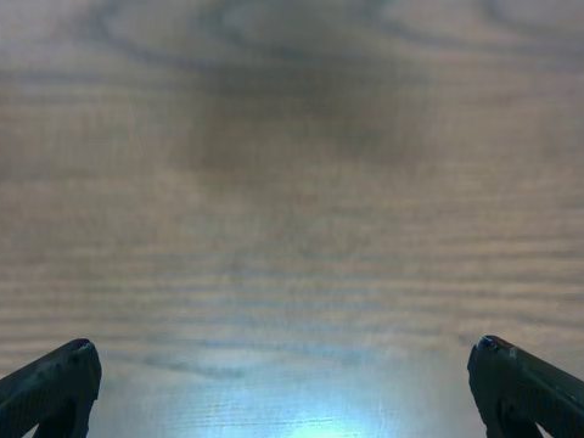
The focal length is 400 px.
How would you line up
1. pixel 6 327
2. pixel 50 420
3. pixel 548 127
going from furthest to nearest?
pixel 548 127 → pixel 6 327 → pixel 50 420

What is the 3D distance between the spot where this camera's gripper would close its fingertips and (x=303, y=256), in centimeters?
17.7

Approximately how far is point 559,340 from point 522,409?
0.242m

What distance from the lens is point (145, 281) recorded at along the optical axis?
0.266m

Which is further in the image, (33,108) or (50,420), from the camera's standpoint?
(33,108)

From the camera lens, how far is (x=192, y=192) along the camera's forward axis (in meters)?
0.273

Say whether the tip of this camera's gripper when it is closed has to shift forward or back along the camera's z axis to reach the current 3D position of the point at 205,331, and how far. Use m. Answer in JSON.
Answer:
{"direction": "forward", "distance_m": 0.169}

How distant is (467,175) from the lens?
281 millimetres

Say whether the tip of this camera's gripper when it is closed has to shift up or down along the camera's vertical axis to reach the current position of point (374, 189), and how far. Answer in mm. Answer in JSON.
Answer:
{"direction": "up", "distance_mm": 55}

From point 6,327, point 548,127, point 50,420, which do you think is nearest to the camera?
point 50,420

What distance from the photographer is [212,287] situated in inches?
10.51

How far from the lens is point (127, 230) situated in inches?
10.57

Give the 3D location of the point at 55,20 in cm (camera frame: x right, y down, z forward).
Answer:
(-17.1, -14.4, 28.1)

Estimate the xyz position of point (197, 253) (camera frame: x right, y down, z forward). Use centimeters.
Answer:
(-6.4, 2.4, 26.9)

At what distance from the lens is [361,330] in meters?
0.268

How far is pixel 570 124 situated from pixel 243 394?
0.300m

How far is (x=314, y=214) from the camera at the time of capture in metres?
0.274

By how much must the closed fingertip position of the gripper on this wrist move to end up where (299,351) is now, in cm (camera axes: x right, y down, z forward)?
(0.7, 5.5, 17.0)

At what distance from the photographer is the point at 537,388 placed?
7.2 cm

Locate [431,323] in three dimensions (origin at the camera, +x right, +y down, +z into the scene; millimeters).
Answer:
(95, 71, 270)

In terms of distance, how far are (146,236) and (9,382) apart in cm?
20.7

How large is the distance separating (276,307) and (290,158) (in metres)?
0.103

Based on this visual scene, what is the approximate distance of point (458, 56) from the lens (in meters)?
0.289

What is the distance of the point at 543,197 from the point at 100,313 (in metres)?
0.318

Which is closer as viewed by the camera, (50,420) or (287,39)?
(50,420)

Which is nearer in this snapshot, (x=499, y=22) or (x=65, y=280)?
(x=65, y=280)

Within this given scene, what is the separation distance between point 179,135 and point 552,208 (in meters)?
0.269
